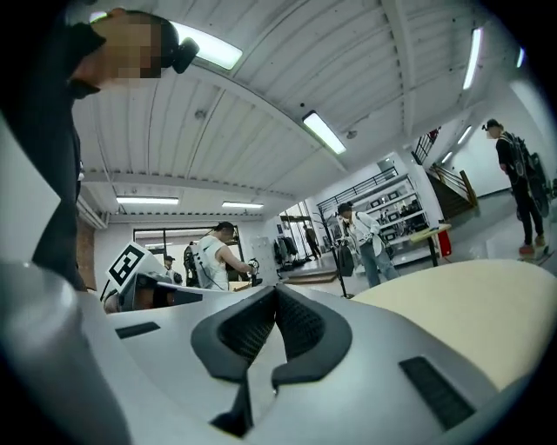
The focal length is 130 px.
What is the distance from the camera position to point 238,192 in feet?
10.554

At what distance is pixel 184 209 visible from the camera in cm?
349.1

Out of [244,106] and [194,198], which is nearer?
[244,106]

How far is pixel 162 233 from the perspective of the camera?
3.384 meters

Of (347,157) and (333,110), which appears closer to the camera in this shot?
(333,110)

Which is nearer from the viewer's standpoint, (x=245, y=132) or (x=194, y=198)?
(x=245, y=132)

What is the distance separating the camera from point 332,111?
1.729m

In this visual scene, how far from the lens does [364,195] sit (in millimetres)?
2894

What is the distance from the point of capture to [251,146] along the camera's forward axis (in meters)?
2.165

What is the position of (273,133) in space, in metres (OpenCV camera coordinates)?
(-0.045, -1.504, 1.995)

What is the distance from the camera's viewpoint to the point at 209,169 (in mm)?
2382

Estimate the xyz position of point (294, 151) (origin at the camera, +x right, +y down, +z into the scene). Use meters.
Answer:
(0.384, -1.479, 2.572)

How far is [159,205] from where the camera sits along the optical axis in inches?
113.49

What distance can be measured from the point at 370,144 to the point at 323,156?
1.384 meters

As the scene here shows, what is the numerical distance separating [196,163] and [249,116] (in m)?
1.310

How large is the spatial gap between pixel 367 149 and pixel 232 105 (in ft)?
11.296

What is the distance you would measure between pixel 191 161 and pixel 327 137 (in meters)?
2.381

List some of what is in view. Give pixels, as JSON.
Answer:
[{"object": "table", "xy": [469, 304]}]
